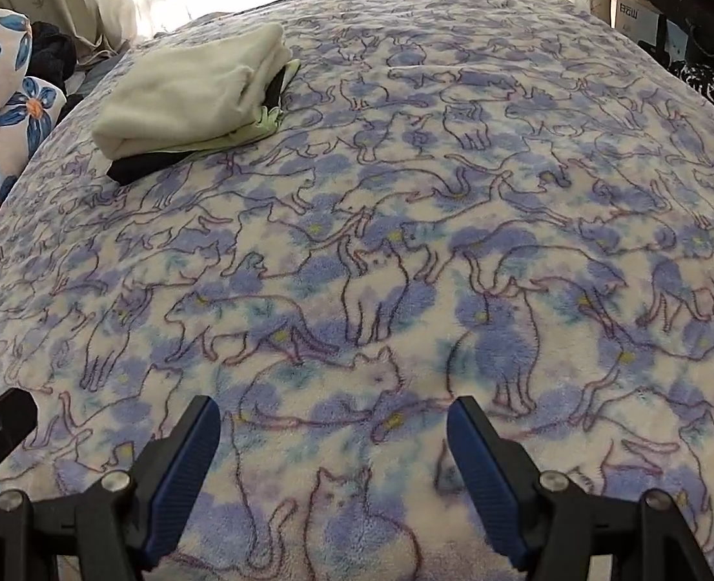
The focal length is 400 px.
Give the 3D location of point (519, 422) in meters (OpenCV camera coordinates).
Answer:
(0.105, 0.084, 0.230)

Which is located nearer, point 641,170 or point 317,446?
point 317,446

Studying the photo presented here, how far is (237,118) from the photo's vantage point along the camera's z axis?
478 mm

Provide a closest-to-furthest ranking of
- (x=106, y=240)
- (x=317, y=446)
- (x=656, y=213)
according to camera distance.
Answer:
(x=317, y=446), (x=656, y=213), (x=106, y=240)

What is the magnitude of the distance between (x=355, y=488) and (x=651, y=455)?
0.648ft

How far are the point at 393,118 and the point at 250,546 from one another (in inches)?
19.25

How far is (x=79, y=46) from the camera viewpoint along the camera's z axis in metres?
0.974

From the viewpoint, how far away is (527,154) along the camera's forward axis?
0.411 metres

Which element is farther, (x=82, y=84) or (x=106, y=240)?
(x=82, y=84)

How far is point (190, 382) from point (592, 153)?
1.618 ft

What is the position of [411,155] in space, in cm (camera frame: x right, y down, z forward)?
(6.3, -15.4, 43.1)

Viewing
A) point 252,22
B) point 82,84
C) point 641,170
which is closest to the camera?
point 641,170

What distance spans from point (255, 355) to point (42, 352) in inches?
10.20

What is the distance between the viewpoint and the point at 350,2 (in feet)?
2.869

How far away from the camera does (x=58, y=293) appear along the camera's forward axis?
376mm

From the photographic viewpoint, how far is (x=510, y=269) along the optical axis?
0.311 meters

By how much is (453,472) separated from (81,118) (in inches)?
40.99

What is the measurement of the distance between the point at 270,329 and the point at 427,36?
0.653 meters

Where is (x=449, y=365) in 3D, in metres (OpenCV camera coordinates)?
(0.064, 0.051, 0.262)

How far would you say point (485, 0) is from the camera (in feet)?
2.510

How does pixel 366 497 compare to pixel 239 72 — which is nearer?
pixel 366 497

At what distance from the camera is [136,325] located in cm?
32.9

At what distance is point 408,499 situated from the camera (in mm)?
205
